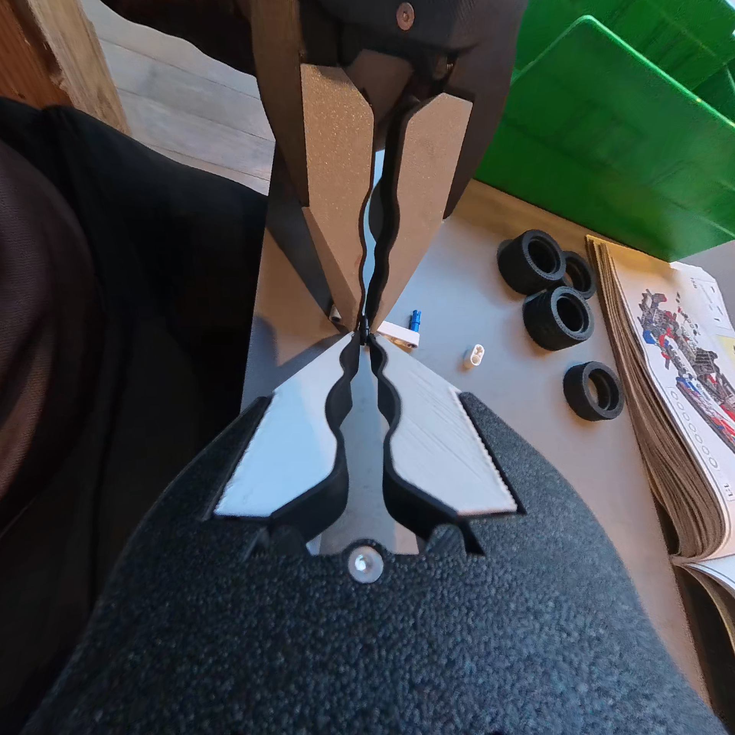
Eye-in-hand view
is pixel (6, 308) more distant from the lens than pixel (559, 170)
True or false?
false
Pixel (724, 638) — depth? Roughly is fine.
21 cm
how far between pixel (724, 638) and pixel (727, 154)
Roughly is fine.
33 cm
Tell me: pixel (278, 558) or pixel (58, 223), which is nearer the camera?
pixel (278, 558)
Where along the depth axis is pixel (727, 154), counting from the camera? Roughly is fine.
21 cm
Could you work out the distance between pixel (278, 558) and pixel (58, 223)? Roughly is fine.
25 cm
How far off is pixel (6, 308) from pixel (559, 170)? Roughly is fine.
34 cm
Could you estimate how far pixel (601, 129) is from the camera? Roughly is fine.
20 cm
